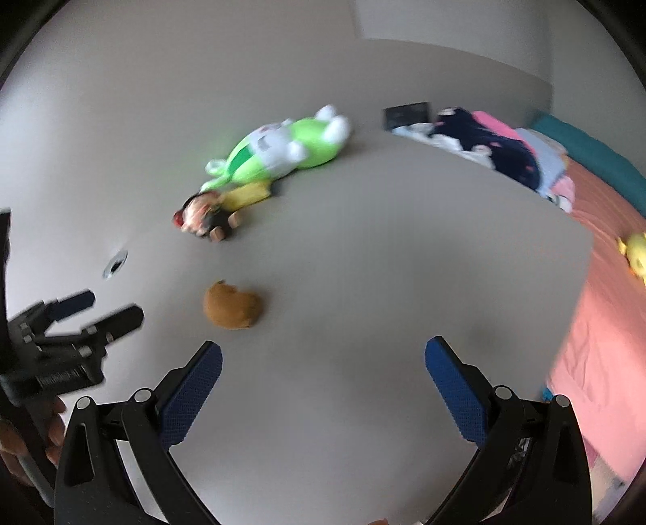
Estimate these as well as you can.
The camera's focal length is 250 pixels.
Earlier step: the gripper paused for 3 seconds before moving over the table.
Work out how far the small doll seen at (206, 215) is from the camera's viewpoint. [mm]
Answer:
247
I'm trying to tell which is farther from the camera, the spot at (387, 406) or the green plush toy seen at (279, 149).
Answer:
green plush toy seen at (279, 149)
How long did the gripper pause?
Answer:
It paused for 3 seconds.
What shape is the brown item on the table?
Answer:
It is a small, rounded lump with an uneven outline.
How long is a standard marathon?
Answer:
A standard marathon is about 42.2 kilometres long.
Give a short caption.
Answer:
A gripper reaches over a grey table with a few small toys on it, next to a bed with a pink cover.
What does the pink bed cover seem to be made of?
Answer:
Fabric
